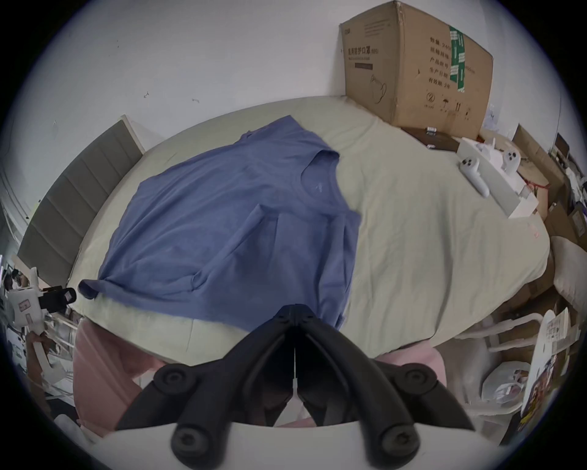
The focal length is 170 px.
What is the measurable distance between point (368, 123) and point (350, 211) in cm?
43.1

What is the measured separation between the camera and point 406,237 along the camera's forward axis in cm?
21.9

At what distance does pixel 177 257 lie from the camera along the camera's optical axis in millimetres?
257

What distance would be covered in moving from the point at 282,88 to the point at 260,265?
1.063m

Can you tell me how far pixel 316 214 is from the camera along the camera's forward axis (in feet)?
0.871

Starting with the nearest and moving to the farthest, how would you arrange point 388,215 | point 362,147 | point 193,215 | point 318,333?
1. point 318,333
2. point 388,215
3. point 193,215
4. point 362,147

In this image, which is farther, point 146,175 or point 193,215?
point 146,175

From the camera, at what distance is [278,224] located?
26.6cm

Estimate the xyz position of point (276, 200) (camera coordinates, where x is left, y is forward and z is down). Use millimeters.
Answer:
(29, 296, -60)

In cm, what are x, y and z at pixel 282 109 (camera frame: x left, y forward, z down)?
(5.0, 67.1, -58.5)

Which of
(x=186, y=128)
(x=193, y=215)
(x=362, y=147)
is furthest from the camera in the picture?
(x=186, y=128)

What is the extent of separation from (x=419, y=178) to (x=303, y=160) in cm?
25.6

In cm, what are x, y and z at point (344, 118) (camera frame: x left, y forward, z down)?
(-18.3, 51.6, -42.0)

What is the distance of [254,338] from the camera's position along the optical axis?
0.233ft

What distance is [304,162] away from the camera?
356 mm

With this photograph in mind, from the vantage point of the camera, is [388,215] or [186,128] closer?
[388,215]

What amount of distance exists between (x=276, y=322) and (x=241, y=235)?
7.71 inches

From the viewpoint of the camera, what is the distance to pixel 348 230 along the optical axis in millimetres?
240

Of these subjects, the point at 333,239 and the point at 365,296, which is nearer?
the point at 365,296

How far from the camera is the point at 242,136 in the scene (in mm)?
501

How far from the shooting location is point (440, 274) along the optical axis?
6.99 inches

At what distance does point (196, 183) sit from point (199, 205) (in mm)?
101

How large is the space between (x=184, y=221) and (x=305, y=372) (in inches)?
13.34
